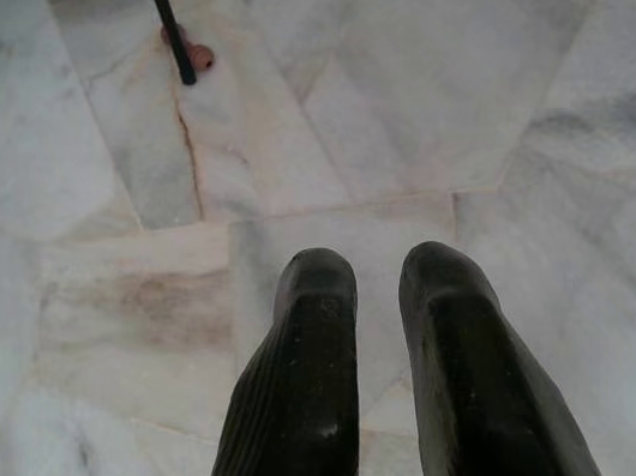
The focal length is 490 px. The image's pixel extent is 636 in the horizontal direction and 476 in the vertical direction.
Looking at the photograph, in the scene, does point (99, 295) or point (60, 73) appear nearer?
point (99, 295)

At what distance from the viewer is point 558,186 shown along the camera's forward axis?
65.3cm

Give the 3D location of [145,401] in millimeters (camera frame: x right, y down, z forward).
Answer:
(-248, 236, 713)

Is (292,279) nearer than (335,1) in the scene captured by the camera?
Yes

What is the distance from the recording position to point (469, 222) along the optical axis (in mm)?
667

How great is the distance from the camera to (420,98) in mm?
726

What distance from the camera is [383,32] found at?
0.770 metres

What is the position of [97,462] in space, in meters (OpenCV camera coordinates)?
(-0.315, 0.322, 0.709)

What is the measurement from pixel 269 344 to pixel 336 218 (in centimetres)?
64.2

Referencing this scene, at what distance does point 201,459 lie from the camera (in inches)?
26.66

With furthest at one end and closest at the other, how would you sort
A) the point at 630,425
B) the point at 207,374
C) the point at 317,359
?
the point at 207,374
the point at 630,425
the point at 317,359

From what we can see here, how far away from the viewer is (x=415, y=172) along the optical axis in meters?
0.699

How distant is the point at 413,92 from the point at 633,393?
1.664 feet

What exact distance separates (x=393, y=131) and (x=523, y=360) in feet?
2.250

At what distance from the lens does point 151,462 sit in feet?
2.268

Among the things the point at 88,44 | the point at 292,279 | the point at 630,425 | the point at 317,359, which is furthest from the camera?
the point at 88,44

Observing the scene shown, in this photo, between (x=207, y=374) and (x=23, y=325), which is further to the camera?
(x=23, y=325)

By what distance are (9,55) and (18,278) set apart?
1.355ft

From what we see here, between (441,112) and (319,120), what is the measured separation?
0.183 m

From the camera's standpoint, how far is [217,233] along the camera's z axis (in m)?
0.743

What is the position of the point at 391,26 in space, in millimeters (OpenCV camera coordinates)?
(118, -337, 771)

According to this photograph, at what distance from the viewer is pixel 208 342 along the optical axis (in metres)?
0.711

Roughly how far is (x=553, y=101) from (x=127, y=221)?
67.0 cm
